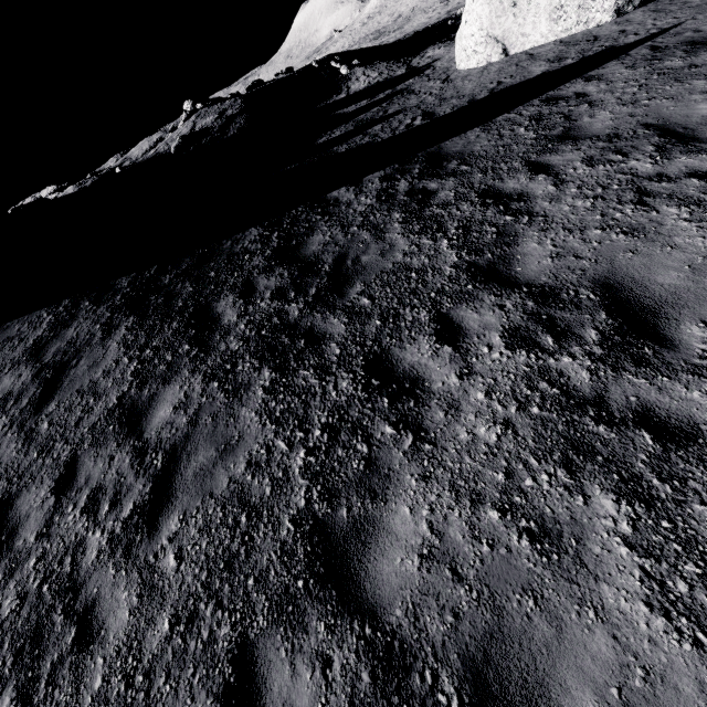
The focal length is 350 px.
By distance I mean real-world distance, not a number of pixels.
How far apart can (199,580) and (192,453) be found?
157cm

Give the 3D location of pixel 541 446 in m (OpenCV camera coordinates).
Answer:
(1.74, 0.86, 3.27)

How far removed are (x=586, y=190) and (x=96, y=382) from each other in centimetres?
885

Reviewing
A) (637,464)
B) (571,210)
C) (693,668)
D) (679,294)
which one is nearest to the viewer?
(693,668)

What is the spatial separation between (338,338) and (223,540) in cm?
288

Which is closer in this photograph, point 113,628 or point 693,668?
point 693,668

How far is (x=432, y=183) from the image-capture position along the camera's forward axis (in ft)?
24.1

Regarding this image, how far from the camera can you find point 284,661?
2883mm

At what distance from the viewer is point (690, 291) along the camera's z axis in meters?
3.76

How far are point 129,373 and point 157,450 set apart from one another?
2.07 m

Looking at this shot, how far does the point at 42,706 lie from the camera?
10.8ft

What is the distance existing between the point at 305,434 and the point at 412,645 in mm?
2260

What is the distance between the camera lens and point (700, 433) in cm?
290

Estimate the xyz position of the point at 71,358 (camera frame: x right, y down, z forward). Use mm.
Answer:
(-5701, 100, 7141)

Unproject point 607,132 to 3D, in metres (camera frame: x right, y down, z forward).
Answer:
(4.58, -4.00, 6.38)

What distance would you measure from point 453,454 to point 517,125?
7.98 m

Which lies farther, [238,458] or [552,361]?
[238,458]

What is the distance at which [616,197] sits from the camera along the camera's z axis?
16.9ft

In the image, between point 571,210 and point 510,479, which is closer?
point 510,479

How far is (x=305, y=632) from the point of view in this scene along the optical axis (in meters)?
2.96

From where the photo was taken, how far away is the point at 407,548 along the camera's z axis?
312 centimetres

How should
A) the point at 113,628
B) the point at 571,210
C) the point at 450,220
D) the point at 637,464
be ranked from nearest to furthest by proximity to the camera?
the point at 637,464 → the point at 113,628 → the point at 571,210 → the point at 450,220

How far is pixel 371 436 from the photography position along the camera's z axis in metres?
3.96
